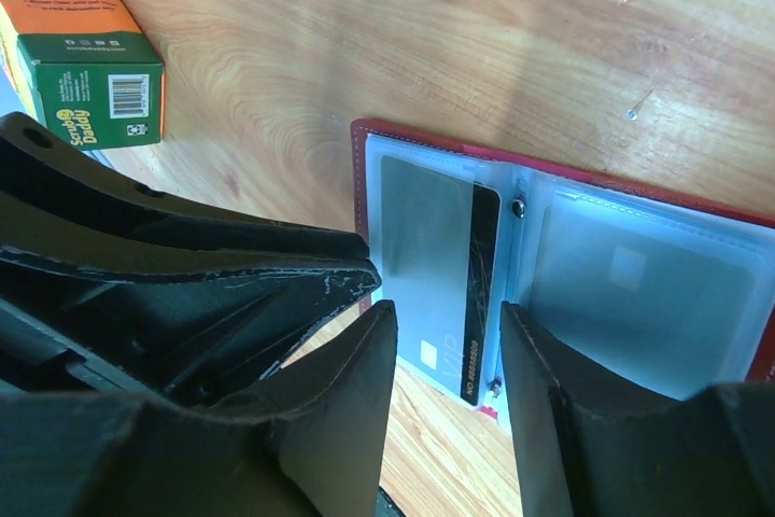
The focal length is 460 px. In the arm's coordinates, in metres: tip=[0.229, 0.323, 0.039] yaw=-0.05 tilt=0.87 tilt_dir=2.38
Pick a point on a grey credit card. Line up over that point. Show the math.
Grey credit card: pixel (437, 270)
Spot straight below the gripper: (464, 296)
Offset right in the picture ≈ -0.012 m
Offset up in the picture ≈ 0.005 m
Picture right, in the arm's axes = (cos(yaw), sin(yaw)) = (cos(-0.05), sin(-0.05)) = (0.999, -0.050)
Picture up, in the arm's axes = (-sin(yaw), cos(yaw)) = (0.050, 0.999)
Move = offset right * picture right + offset up * picture up = -0.012 * (0.999, -0.050) + 0.005 * (0.050, 0.999) = (-0.012, 0.006) m
New position = tip + move = (0.229, 0.323) + (-0.012, 0.006) = (0.217, 0.329) m
Length of the move = sqrt((-0.012)^2 + 0.006^2) = 0.013 m
Lined up to begin with (within 0.02 m)? 0.013 < 0.02, so yes
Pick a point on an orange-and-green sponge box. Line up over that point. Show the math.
Orange-and-green sponge box: pixel (86, 64)
Spot straight below the gripper: (464, 296)
Offset right in the picture ≈ -0.263 m
Offset up in the picture ≈ 0.084 m
Picture right, in the arm's axes = (cos(yaw), sin(yaw)) = (cos(-0.05), sin(-0.05)) = (0.999, -0.050)
Picture up, in the arm's axes = (-sin(yaw), cos(yaw)) = (0.050, 0.999)
Move = offset right * picture right + offset up * picture up = -0.263 * (0.999, -0.050) + 0.084 * (0.050, 0.999) = (-0.259, 0.097) m
New position = tip + move = (0.229, 0.323) + (-0.259, 0.097) = (-0.030, 0.420) m
Length of the move = sqrt((-0.259)^2 + 0.097^2) = 0.277 m
Lined up to begin with (within 0.02 m)? 0.277 >= 0.02, so no
